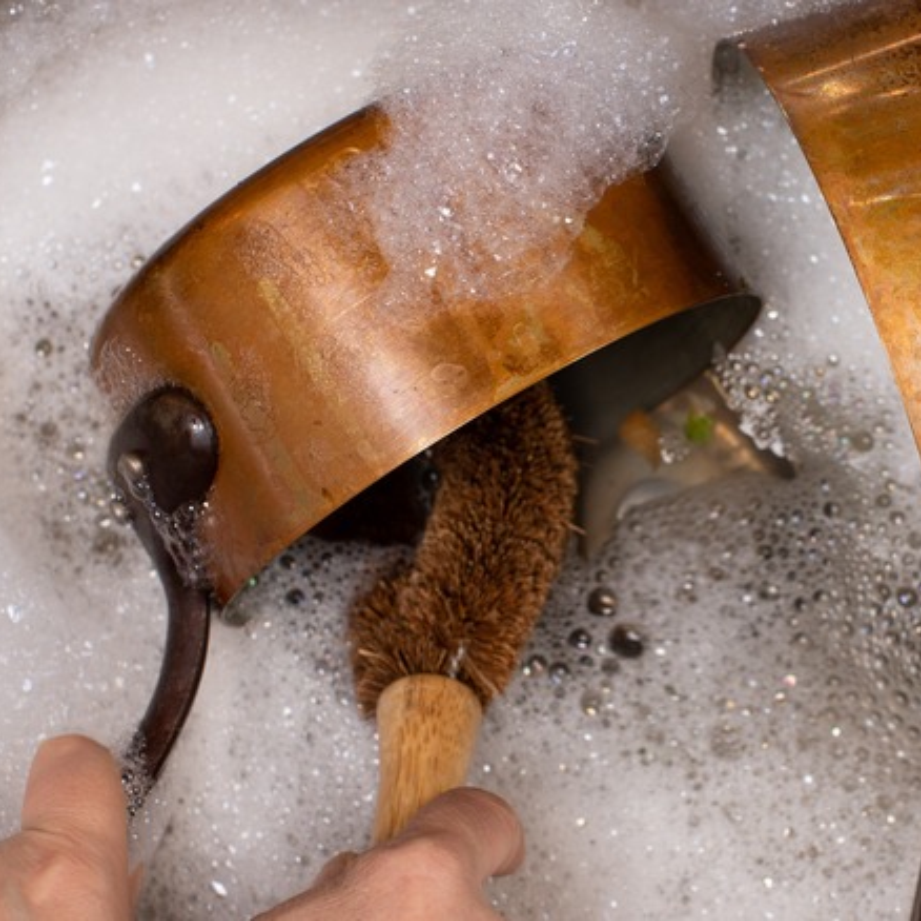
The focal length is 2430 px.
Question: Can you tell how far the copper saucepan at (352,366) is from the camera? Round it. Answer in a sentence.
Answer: As far as I can tell, the copper saucepan at (352,366) is 50 cm from the camera.

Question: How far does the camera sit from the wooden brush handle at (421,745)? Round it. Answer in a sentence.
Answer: Looking through the camera, the wooden brush handle at (421,745) is about 54 cm away.

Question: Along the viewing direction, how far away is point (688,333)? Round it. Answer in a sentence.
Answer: Relative to the camera, point (688,333) sits at a depth of 61 cm.

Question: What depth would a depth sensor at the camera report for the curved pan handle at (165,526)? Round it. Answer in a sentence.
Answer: The photo places the curved pan handle at (165,526) at a depth of 53 cm.

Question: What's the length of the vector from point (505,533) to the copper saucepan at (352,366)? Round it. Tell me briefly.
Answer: Straight-line distance, point (505,533) to the copper saucepan at (352,366): 8 cm.

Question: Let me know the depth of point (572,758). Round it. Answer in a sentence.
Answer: Seen from the camera, point (572,758) lies at a depth of 60 cm.

